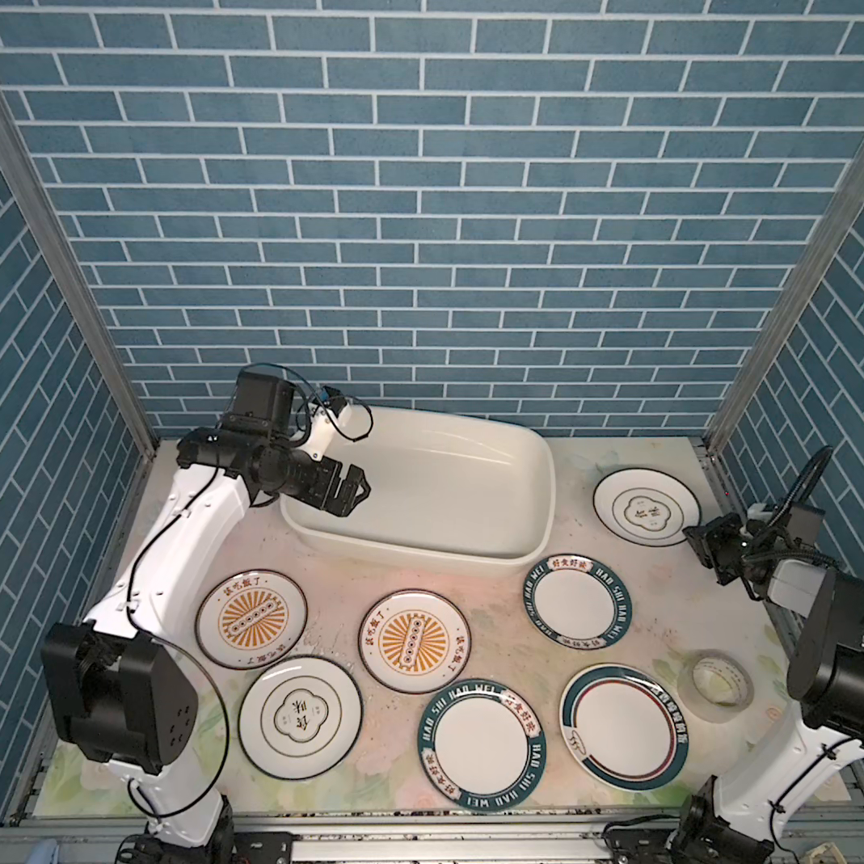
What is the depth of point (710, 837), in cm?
67.3
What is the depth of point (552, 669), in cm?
92.6
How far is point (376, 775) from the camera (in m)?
0.827
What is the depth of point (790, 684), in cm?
55.4
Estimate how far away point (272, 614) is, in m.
0.977
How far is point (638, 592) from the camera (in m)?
1.012
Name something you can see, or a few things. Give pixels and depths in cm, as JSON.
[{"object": "large plate green lettered rim", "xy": [482, 745], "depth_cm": 84.3}, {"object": "white plate black clover outline", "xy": [300, 718], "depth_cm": 86.8}]
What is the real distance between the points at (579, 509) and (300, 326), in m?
0.623
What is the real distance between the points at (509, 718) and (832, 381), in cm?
72.8
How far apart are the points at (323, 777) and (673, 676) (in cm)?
54.6
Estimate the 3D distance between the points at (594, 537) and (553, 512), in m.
0.133
